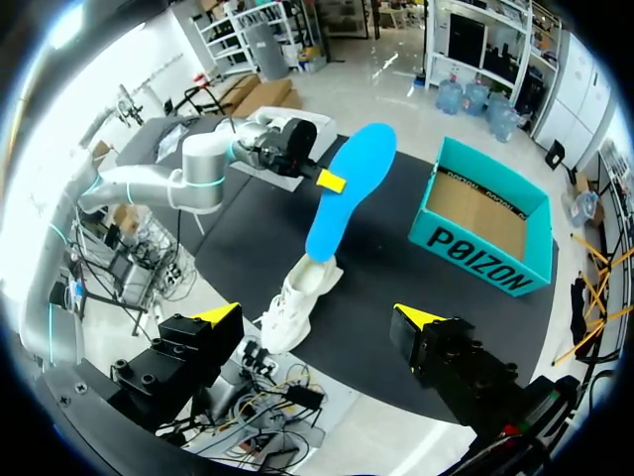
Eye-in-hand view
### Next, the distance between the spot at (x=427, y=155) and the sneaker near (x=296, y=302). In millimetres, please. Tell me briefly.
Straight-line distance, the spot at (x=427, y=155) to the sneaker near (x=296, y=302): 1774 millimetres.

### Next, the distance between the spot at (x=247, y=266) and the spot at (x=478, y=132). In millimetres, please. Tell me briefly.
Straight-line distance, the spot at (x=247, y=266) to the spot at (x=478, y=132): 2536 millimetres.

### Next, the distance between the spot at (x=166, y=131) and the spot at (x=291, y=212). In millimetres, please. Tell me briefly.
Straight-line distance, the spot at (x=166, y=131) to the spot at (x=291, y=212): 1334 millimetres.

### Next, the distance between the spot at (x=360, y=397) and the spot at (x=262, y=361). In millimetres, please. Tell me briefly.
Straight-line distance, the spot at (x=360, y=397) to the spot at (x=262, y=361): 628 millimetres.

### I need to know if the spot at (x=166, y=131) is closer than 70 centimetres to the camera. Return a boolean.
False

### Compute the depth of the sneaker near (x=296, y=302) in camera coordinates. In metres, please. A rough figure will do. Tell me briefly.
The depth of the sneaker near (x=296, y=302) is 0.40 metres.

